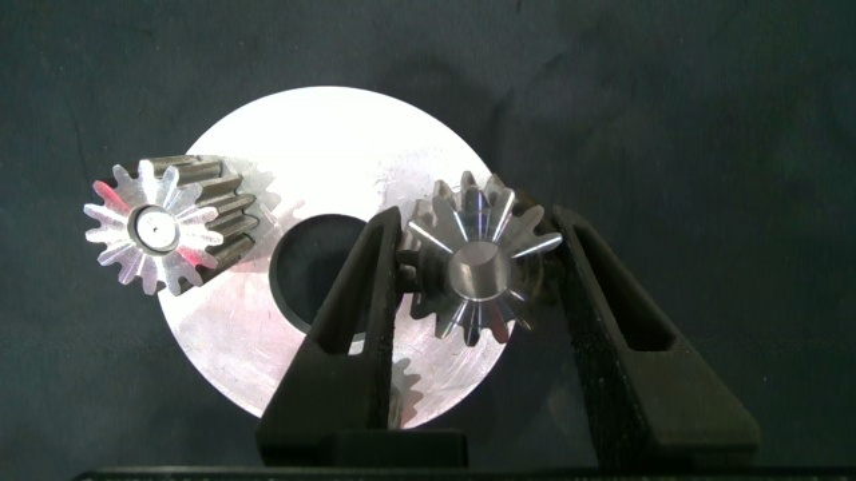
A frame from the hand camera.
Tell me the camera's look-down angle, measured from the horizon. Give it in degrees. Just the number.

76

